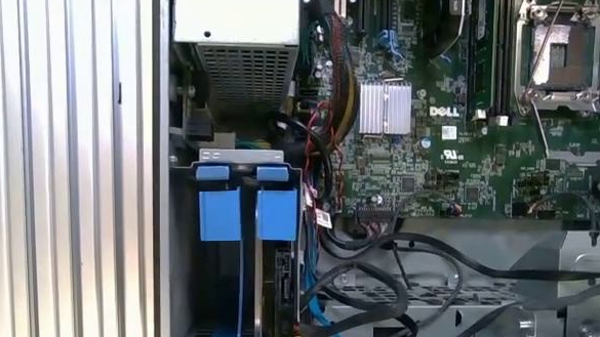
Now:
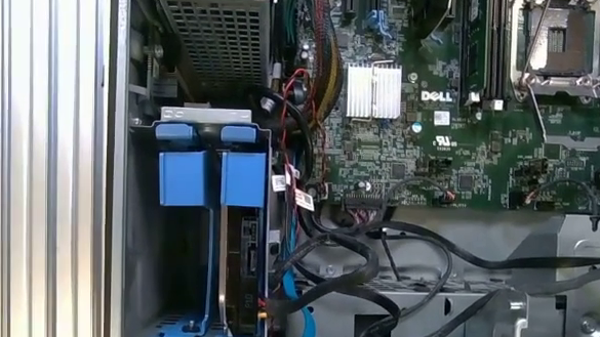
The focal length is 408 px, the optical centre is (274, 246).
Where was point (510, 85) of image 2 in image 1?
[514, 100]
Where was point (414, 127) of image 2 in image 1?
[424, 142]
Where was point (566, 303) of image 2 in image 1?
[567, 312]
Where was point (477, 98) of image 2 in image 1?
[483, 115]
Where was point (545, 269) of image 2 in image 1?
[547, 282]
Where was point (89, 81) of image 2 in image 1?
[108, 100]
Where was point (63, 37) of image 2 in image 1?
[80, 57]
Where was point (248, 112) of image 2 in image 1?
[280, 152]
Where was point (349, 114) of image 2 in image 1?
[361, 130]
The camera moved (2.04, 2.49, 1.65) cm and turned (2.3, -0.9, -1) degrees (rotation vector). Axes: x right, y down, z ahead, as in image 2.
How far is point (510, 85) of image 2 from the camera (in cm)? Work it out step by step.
Match in image 1: (514, 100)
Lens distortion: small
Corrected for the turn = (514, 100) rotated by (-2.3, 0.9, 1) degrees = (522, 121)
Parallax in y = 121 - 85 = 36 px
Pixels from centre = 121 - 246 = -125 px
Depth = (focal length · move down - pixels from centre · move ahead) / parallax = (408 · 2.49 - (-125) · 1.65) / 36 = (1015.92 - (-206.25)) / 36 = 1222.17 / 36 = 33.9 cm
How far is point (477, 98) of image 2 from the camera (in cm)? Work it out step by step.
Match in image 1: (483, 115)
Lens distortion: small
Corrected for the turn = (483, 115) rotated by (-2.3, 0.9, 1) degrees = (491, 136)
Parallax in y = 136 - 98 = 38 px
Pixels from centre = 136 - 246 = -110 px
Depth = (focal length · move down - pixels from centre · move ahead) / parallax = (408 · 2.49 - (-110) · 1.65) / 38 = (1015.92 - (-181.5)) / 38 = 1197.42 / 38 = 31.5 cm
